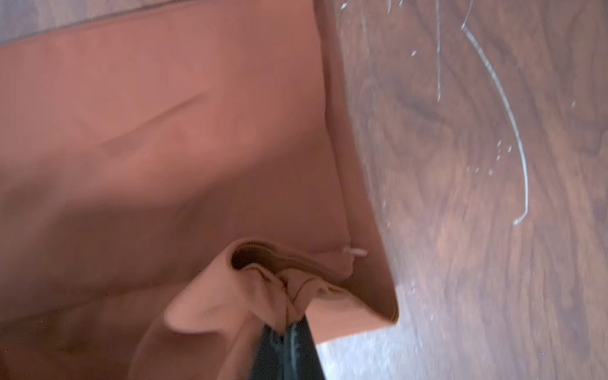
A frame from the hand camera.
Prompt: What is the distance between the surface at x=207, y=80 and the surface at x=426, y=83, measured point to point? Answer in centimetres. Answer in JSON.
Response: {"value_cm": 15.3}

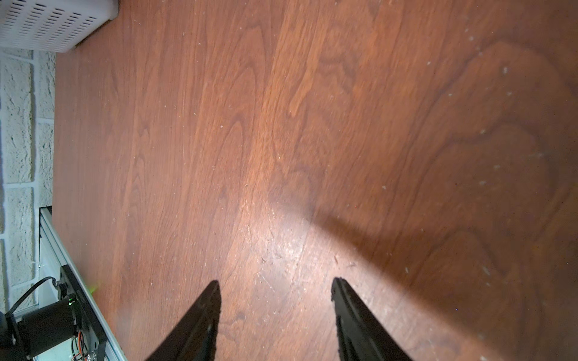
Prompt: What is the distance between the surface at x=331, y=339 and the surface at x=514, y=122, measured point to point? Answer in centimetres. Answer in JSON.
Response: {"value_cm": 13.7}

